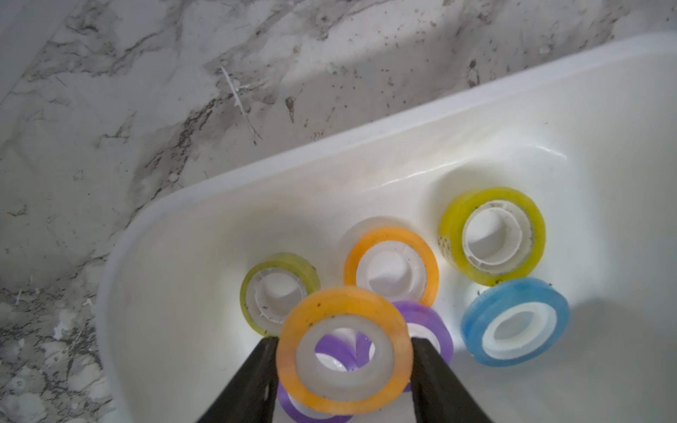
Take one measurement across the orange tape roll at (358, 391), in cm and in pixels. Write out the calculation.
Actual size ≈ 4.8 cm
Edge pixels: (276, 355), (411, 345)
Size in the image = √((411 − 276)² + (355 − 345)²) = 135 px
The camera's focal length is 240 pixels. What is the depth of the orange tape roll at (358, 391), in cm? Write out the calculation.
Distance = focal length × actual size ÷ size in the image = 240 × 4.8 ÷ 135 = 8.5 cm
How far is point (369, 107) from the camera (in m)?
0.138
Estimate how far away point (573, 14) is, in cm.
12.8
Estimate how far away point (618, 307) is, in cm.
13.9
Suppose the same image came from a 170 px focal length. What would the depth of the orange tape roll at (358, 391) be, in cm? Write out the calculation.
Distance = focal length × actual size ÷ size in the image = 170 × 4.8 ÷ 135 = 6.0 cm
